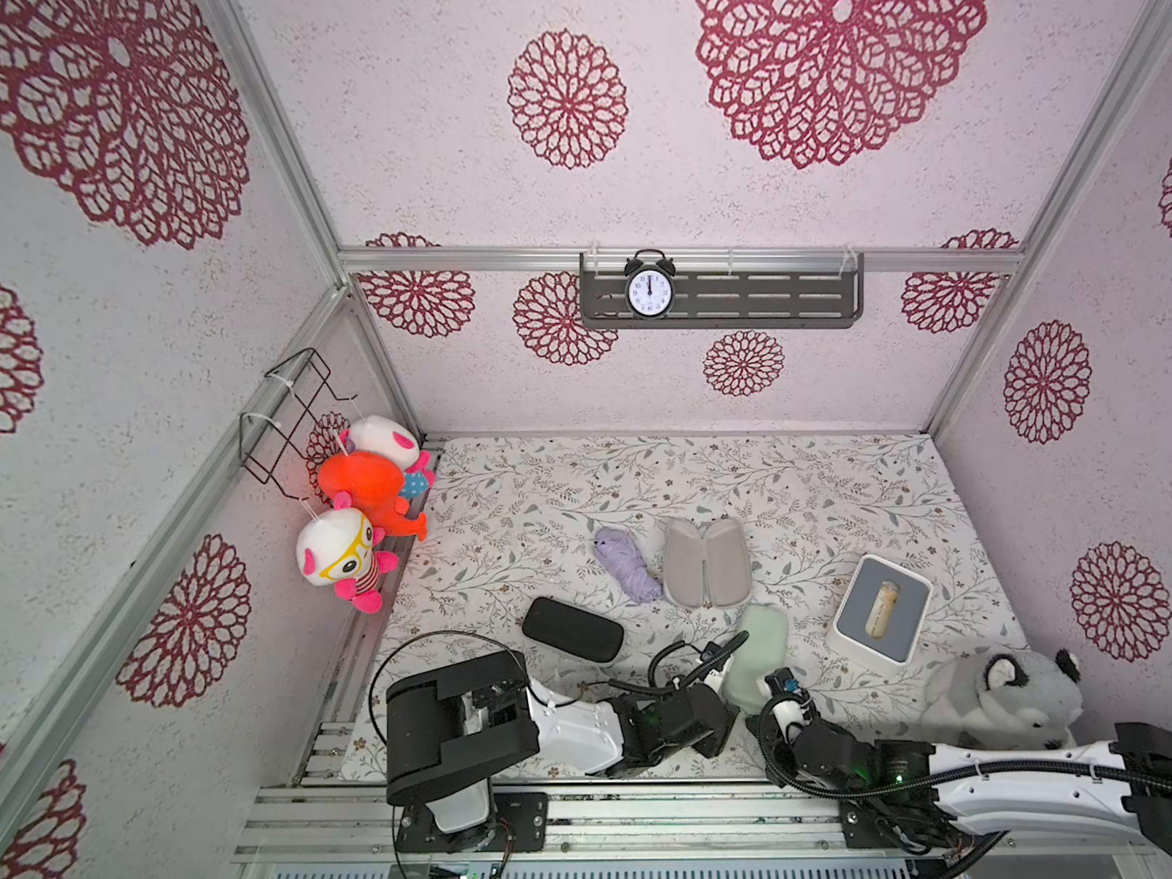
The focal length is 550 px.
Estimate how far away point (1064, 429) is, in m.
0.90
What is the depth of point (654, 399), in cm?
121.8
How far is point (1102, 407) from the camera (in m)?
0.82
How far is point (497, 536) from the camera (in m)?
1.07
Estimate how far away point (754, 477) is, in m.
1.17
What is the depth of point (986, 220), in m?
0.92
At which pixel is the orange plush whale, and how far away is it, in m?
(354, 478), 0.902 m
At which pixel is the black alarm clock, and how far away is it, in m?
(650, 291), 0.918 m
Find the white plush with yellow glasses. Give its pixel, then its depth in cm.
(337, 546), 82.1 cm
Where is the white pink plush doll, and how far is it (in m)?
(377, 435), 0.955 m
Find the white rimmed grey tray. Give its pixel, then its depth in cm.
(880, 612), 94.2 cm
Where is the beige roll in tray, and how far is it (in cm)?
(877, 621), 92.9 cm
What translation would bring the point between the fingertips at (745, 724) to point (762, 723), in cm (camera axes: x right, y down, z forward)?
1.6, -2.3, -5.0
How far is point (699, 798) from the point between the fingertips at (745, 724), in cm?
12.4
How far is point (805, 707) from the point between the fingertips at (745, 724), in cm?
14.2
